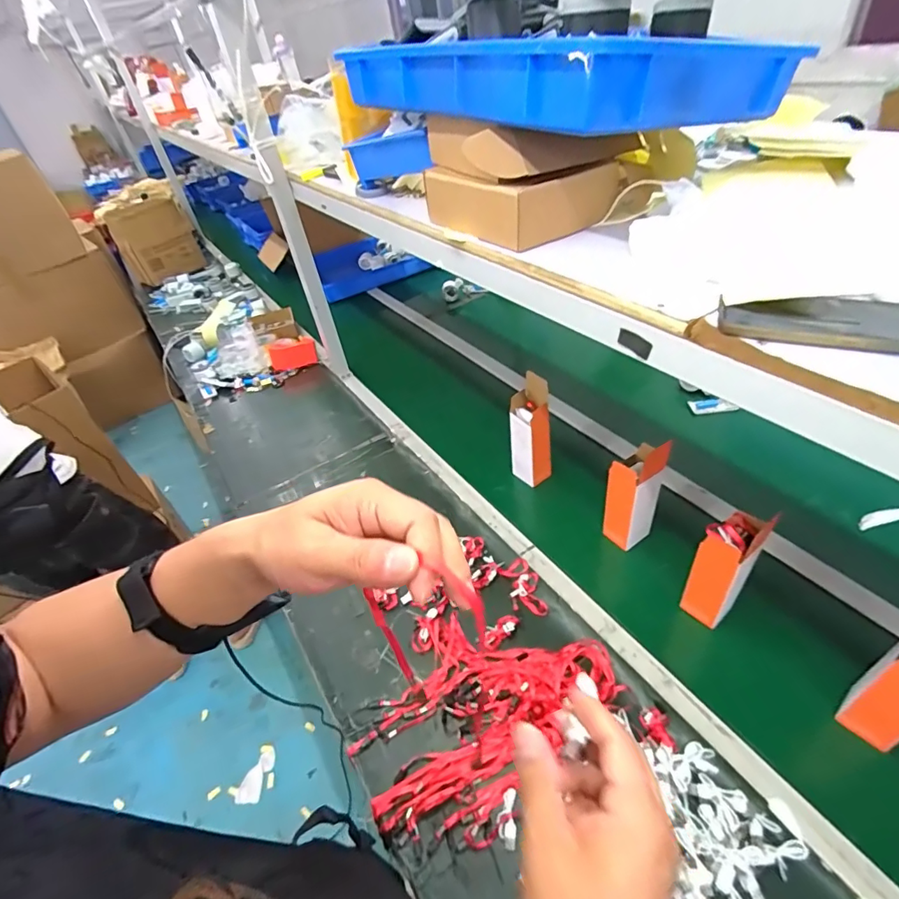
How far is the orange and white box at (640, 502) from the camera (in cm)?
84.8
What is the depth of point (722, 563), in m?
0.696
